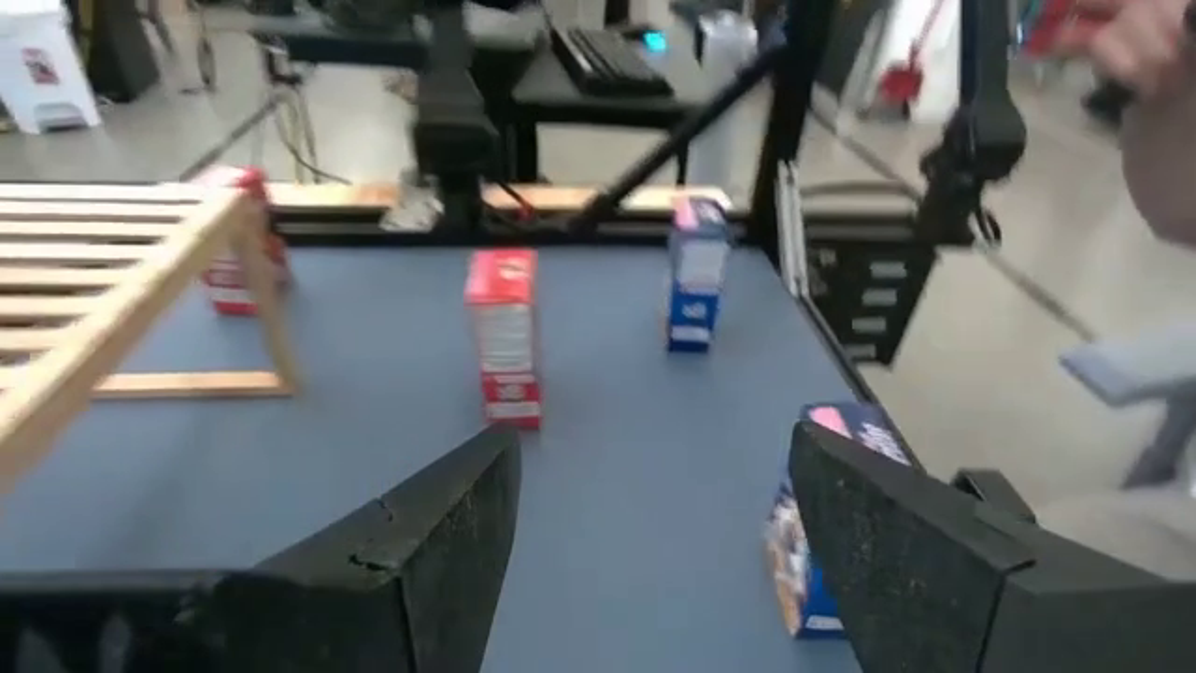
Input: In the picture, is the blue cereal box located at <699, 236> further left or further right than the small red cardboard cereal box located at <234, 307>?
a: left
b: right
Output: b
Input: What depth direction, closer to the camera or farther from it, takes the small red cardboard cereal box located at <234, 307> to the rack located at <105, 245>?
a: farther
b: closer
Output: b
Input: With respect to the camera, is the blue cereal box located at <699, 236> moved farther or closer when it's brought to the rack located at <105, 245>?
a: closer
b: farther
Output: a
Input: With the gripper camera view in mind, would the blue cereal box located at <699, 236> be narrower than 10 centimetres?
a: No
b: Yes
Output: b
Input: For the rack located at <105, 245> to end up at the blue cereal box located at <699, 236>, does it shift right or left?
a: left
b: right
Output: b
